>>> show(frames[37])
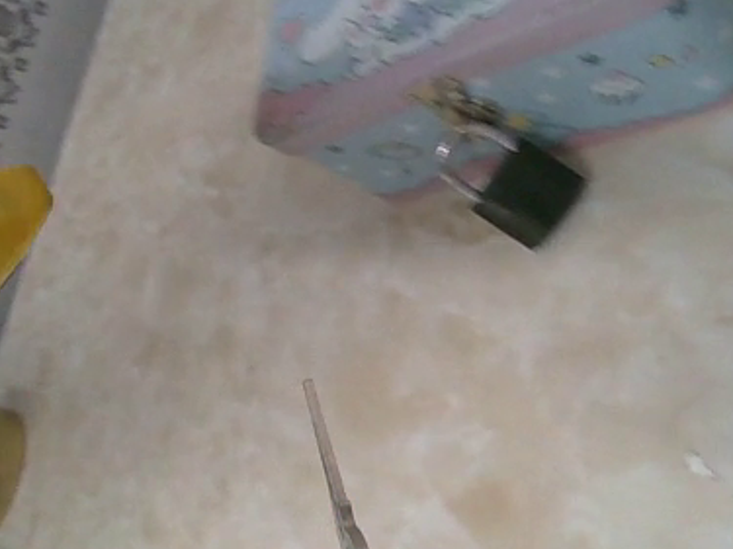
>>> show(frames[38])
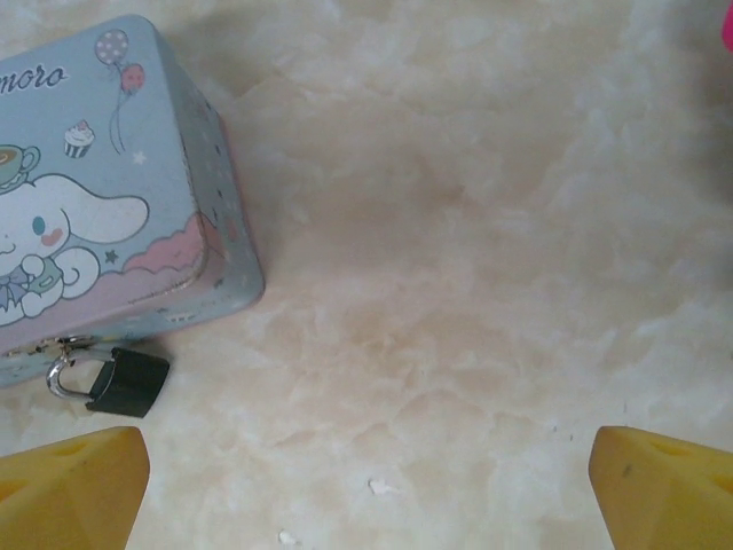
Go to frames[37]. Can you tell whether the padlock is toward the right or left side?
right

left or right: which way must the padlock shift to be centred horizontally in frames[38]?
right

